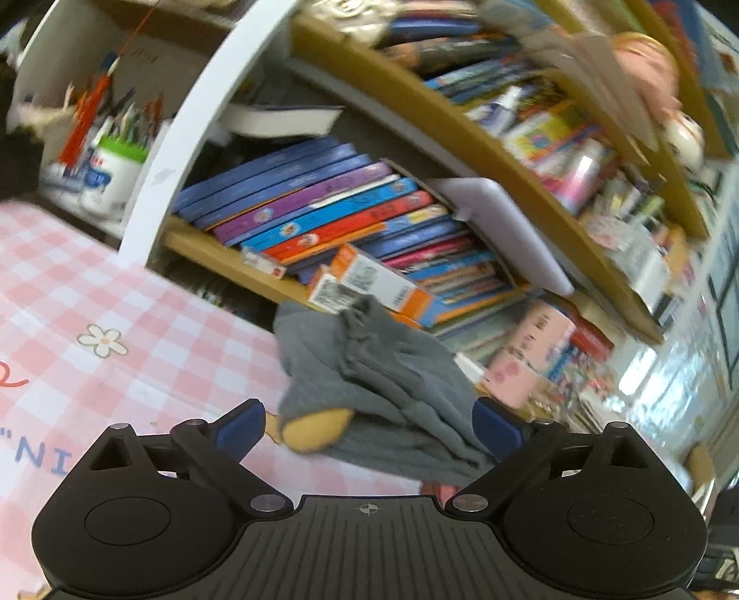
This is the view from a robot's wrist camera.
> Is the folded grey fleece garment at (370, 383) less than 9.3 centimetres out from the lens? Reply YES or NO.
NO
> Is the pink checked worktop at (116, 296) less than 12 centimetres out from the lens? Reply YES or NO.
NO
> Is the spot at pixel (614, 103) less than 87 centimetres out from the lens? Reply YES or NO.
YES
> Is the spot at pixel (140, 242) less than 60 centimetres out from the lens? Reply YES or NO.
YES
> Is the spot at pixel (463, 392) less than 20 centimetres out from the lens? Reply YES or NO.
NO
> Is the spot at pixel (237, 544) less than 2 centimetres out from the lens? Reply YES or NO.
NO
